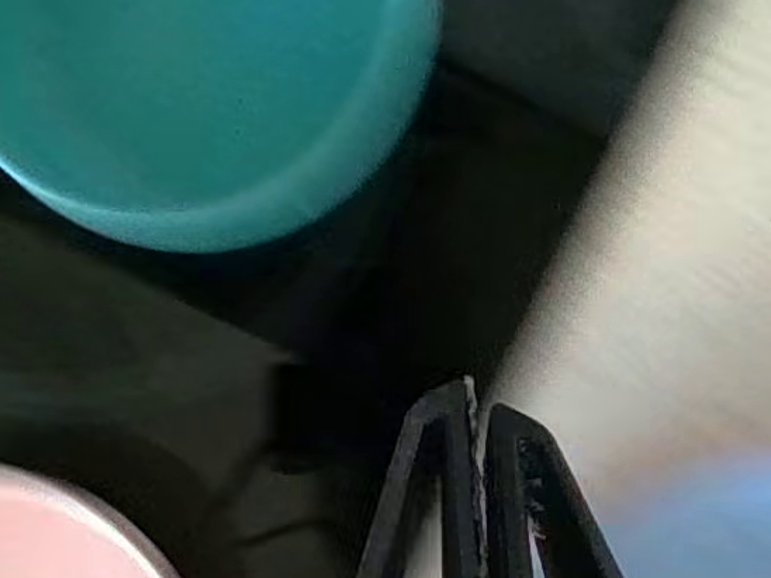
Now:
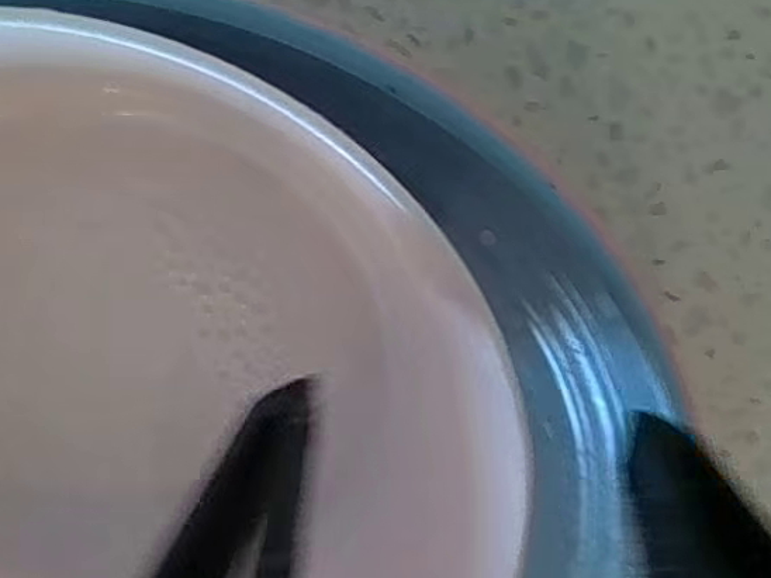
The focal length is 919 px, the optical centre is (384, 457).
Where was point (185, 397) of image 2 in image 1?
out of view
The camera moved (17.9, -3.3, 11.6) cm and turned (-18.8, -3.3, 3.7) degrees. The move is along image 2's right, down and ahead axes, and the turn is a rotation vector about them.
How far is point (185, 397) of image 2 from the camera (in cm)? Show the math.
Match in image 1: out of view, so can't triangulate
Depth by eye ≈ 16.8 cm
